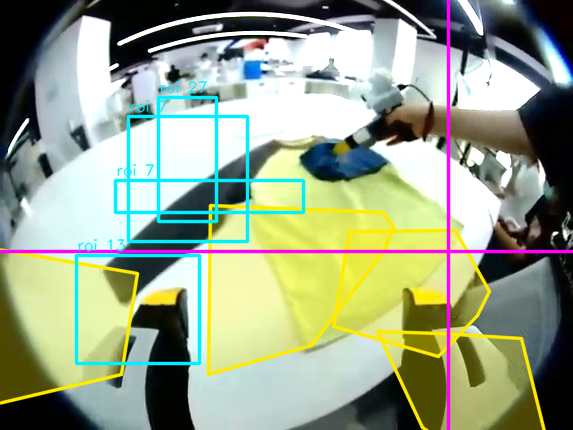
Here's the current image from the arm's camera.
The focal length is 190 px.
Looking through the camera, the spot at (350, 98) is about 2304 millimetres away.
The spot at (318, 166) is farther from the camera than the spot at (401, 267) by 134 millimetres.
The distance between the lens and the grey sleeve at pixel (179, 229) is 243 millimetres.
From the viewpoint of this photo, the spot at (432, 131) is 247 millimetres away.
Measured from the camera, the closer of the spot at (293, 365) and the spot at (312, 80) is the spot at (293, 365).
